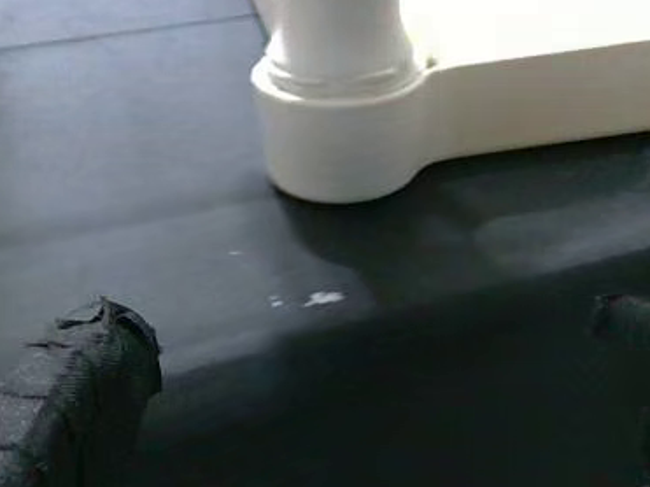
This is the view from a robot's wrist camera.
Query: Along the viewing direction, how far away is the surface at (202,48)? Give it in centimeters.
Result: 36.0
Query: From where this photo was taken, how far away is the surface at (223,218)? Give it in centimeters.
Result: 22.3
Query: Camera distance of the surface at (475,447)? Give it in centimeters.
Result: 19.1
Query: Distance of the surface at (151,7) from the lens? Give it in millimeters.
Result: 423
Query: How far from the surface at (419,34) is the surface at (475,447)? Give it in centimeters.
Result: 11.8
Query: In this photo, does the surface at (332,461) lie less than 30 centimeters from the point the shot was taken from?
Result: yes
